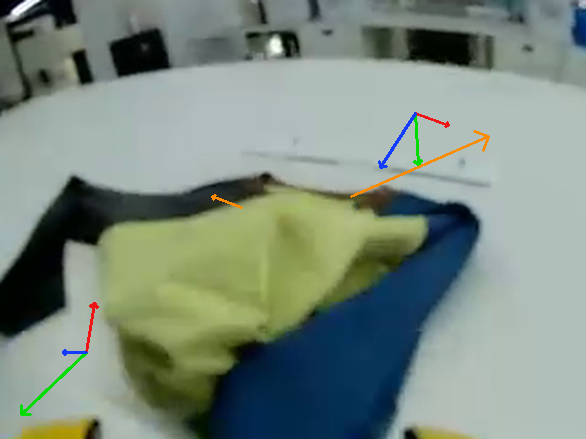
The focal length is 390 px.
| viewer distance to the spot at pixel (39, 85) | 471.1 centimeters |
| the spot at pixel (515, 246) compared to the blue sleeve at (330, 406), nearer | the blue sleeve at (330, 406) |
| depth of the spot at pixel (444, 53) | 275.5 centimeters |
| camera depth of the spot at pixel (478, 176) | 37.4 centimeters |
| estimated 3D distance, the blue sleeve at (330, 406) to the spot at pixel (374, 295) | 7.2 centimeters |
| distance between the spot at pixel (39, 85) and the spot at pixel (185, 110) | 573.0 centimeters |
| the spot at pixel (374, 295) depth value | 20.7 centimeters |
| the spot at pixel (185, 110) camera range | 70.0 centimeters |
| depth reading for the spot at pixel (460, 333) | 21.3 centimeters |
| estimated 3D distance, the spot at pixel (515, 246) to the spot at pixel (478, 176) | 11.8 centimeters |
